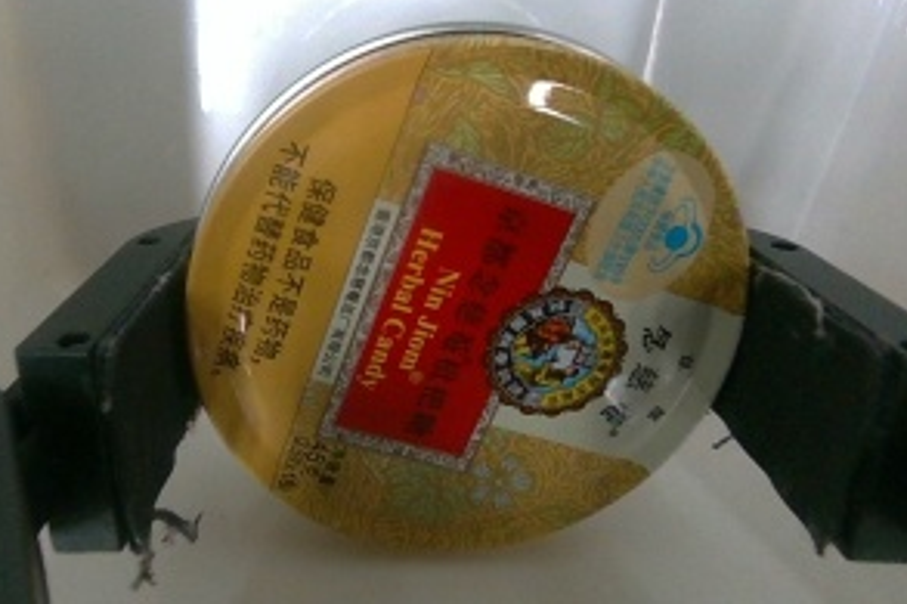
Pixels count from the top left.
What would you say the width of the round candy tin is? Report lengths in millimeters. 68
Checking: how far is the round candy tin at <465, 289> from the red label at <481, 252>? Report lengths in millimeters. 5
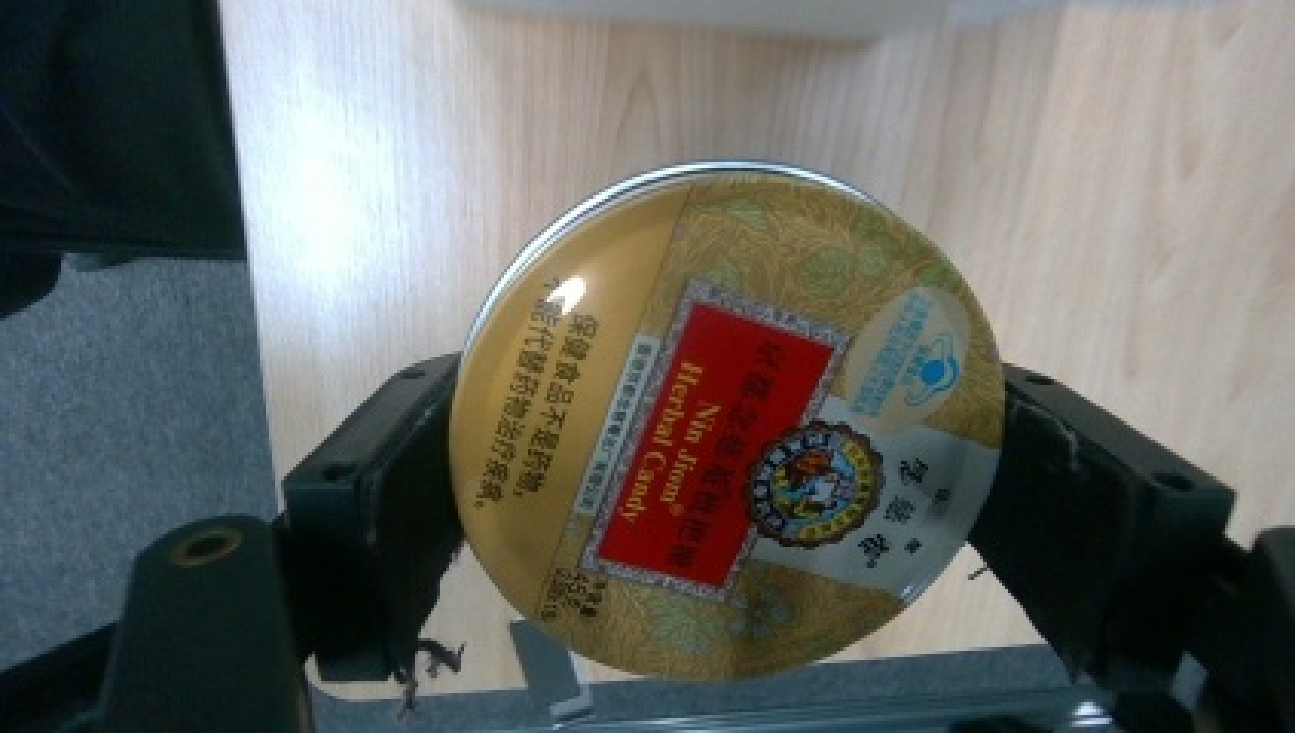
Checking: how far is the round candy tin at <725, 429> from the red label at <743, 374>? Report lengths in millimeters. 7
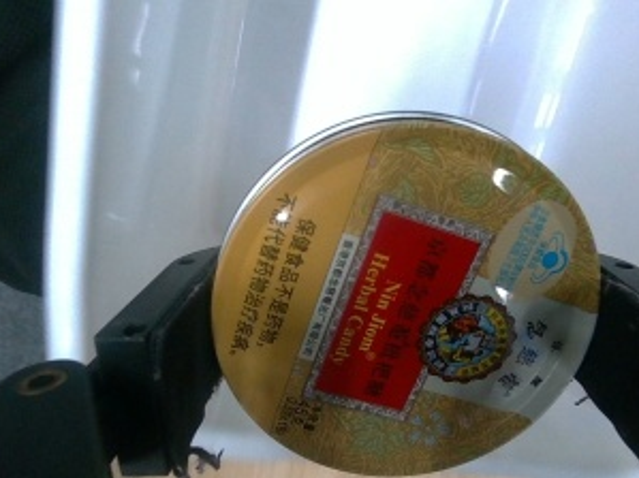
Checking: how far is the round candy tin at <404, 299> from the red label at <415, 269>? Report lengths in millimeters. 6
